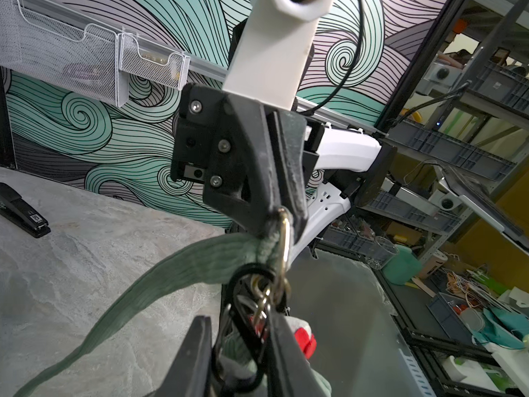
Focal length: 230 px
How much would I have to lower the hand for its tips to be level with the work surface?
375 mm

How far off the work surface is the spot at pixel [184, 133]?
410 mm

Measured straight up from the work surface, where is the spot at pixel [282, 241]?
410 mm

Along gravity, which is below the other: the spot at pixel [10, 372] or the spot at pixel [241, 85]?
The spot at pixel [10, 372]

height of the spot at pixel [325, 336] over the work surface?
0 mm

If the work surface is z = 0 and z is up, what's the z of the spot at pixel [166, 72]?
377 mm

